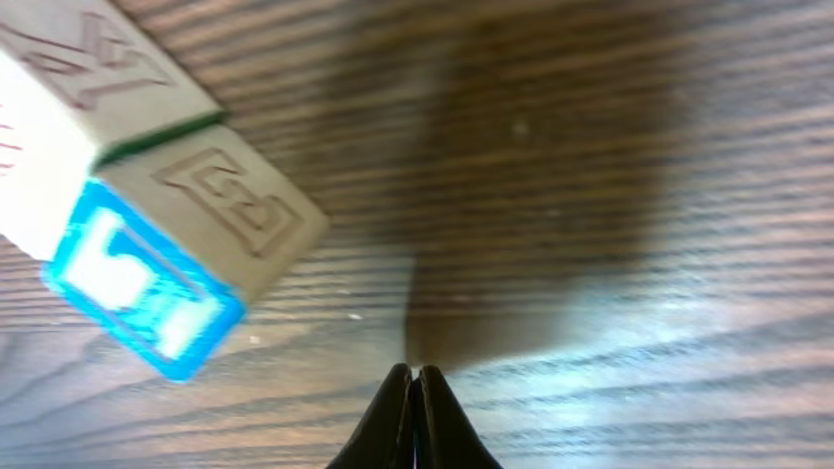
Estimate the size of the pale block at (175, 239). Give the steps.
Physical size ≈ 4.1 cm
Edges: (99, 321), (256, 153)
Size in the image = sqrt((256 - 99)^2 + (321 - 153)^2) = 230 px
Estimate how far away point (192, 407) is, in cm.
13.6
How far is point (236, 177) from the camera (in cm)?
7.9
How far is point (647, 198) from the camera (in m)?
0.07
